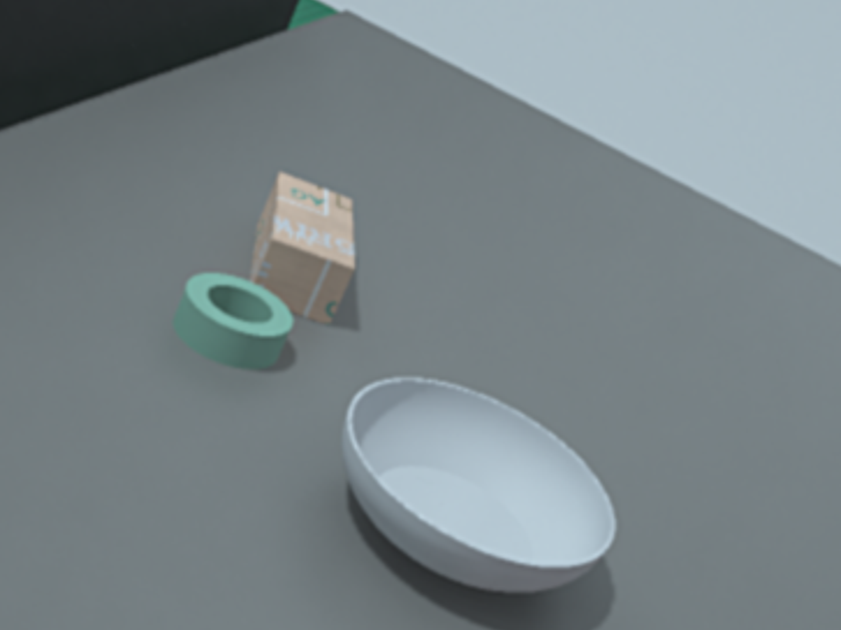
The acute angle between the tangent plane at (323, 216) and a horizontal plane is 0°.
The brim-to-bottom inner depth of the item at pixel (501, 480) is 3.1 centimeters.
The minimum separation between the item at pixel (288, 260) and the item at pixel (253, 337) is 2.1 centimeters.
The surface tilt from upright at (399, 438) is 49°.
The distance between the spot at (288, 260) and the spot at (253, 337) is 7.2 centimeters.
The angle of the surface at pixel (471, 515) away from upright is 90°.
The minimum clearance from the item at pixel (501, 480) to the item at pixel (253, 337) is 6.1 centimeters.
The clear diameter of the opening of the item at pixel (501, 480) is 11.8 centimeters.
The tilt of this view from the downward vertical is 66°.
